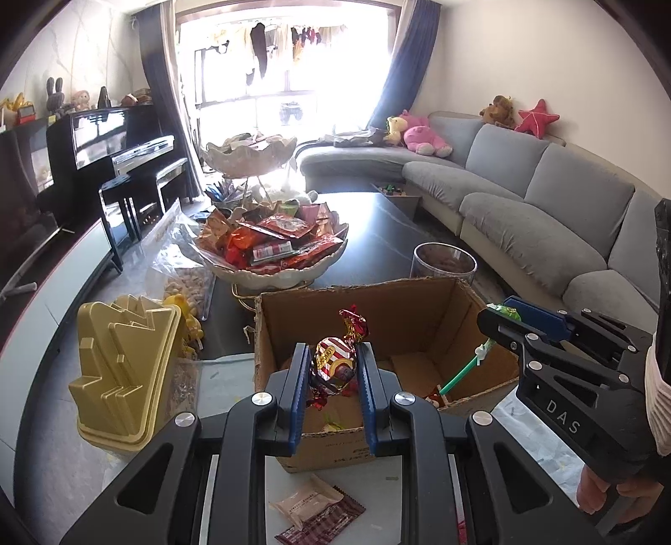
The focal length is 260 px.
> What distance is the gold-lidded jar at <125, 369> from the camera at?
18.3 centimeters
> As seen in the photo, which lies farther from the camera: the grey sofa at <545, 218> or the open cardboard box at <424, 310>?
the grey sofa
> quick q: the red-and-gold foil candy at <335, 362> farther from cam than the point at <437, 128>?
no
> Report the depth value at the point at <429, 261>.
38.2 centimeters
